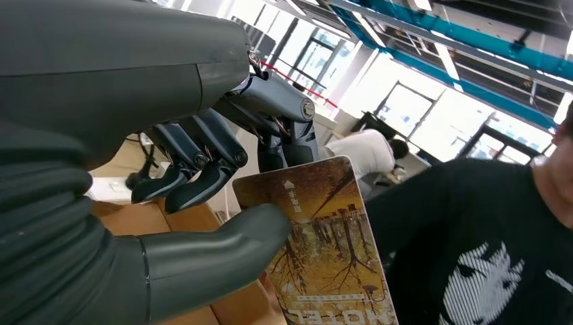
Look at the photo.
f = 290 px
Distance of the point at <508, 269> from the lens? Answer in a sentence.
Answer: It's 17.8 inches away.
